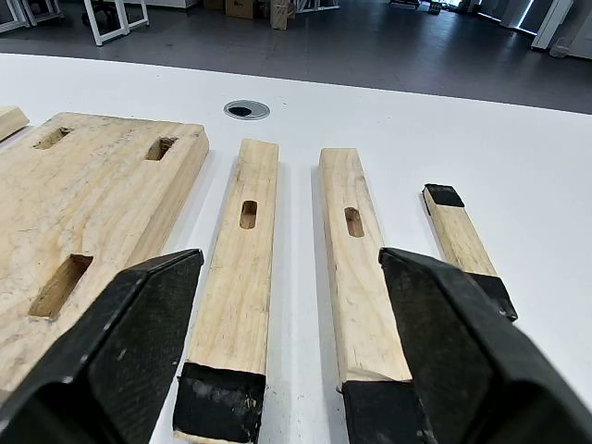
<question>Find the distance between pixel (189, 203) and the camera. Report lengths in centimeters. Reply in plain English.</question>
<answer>About 23.1 cm from the camera.</answer>
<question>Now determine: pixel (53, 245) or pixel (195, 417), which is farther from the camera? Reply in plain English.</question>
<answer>Pixel (53, 245) is more distant.</answer>
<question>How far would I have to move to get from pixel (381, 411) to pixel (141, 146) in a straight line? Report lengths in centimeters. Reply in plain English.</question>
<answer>Around 25.2 cm.</answer>
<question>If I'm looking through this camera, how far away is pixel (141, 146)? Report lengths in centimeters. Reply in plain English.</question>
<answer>I'd say 23.6 cm.</answer>
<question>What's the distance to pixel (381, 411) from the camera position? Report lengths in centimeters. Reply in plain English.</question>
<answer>Maybe 12.0 cm.</answer>
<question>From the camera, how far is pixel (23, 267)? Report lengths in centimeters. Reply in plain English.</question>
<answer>14.5 cm, roughly.</answer>
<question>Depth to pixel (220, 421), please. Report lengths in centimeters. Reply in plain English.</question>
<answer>Somewhere near 11.2 cm.</answer>
